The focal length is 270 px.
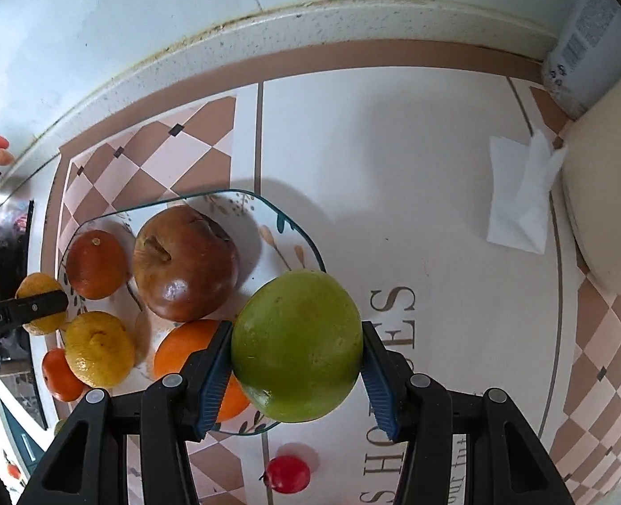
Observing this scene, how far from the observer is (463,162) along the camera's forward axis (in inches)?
6.40

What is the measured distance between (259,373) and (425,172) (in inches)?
6.15

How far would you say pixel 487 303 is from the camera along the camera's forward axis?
15.0 centimetres

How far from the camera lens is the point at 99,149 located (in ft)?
0.771

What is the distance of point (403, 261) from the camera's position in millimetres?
164

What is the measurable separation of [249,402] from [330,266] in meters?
0.097

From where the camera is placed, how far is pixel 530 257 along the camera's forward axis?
146 mm

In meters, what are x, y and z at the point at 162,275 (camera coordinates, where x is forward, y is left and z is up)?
(0.124, 0.075, -0.012)

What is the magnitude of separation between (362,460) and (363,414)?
40mm

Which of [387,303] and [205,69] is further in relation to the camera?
[205,69]

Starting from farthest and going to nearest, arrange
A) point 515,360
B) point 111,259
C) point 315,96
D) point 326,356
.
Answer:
1. point 315,96
2. point 111,259
3. point 515,360
4. point 326,356

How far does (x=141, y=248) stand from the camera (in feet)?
0.421

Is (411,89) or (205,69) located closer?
(411,89)

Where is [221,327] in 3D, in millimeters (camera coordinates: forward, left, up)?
(104, 36, -31)

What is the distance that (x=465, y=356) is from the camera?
14.9 centimetres

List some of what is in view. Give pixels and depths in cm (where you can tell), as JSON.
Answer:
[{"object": "brown apple", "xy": [186, 262], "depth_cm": 12.5}, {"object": "lemon", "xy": [99, 351], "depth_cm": 14.1}, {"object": "glass plate", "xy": [297, 239]}, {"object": "green apple", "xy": [297, 346], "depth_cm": 8.6}]

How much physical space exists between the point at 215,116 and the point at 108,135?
157 mm

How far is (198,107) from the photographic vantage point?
0.209 meters
